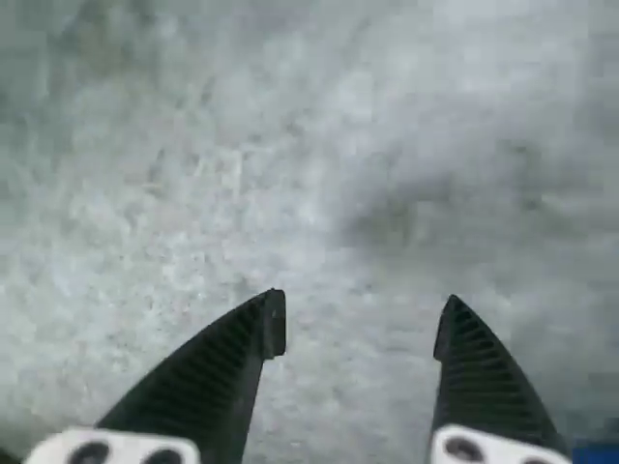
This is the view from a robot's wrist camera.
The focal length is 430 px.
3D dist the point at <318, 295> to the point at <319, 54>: 8.2 cm
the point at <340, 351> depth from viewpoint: 17.1 cm
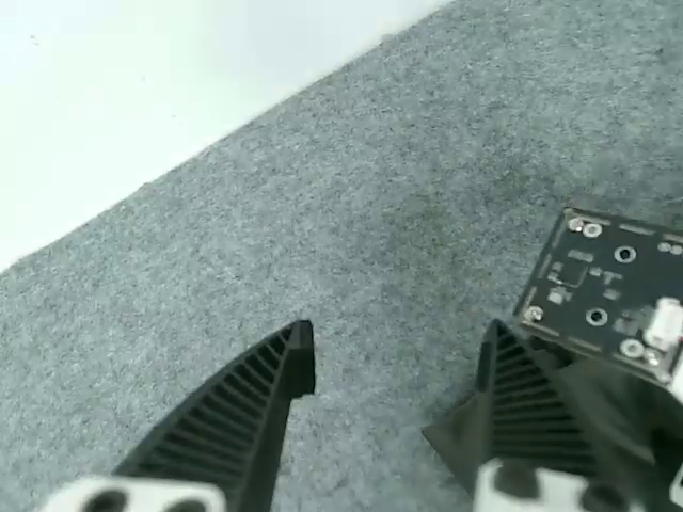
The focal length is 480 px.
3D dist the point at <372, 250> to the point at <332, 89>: 13.2 cm
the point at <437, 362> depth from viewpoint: 27.6 cm
